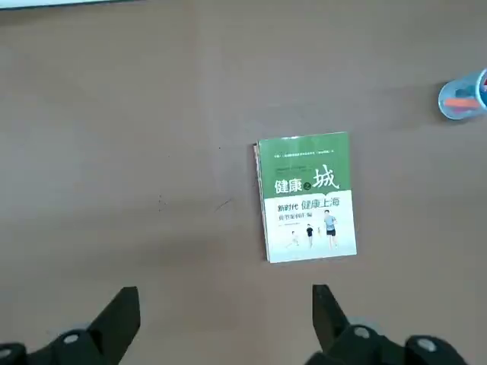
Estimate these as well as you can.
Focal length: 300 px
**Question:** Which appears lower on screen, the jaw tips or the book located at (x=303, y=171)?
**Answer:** the jaw tips

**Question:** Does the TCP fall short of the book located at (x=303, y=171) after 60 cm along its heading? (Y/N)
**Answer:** N

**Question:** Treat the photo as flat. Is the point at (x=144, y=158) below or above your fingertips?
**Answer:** above

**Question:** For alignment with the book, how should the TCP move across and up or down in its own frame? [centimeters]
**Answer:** 11.9 to the right, 3.1 up

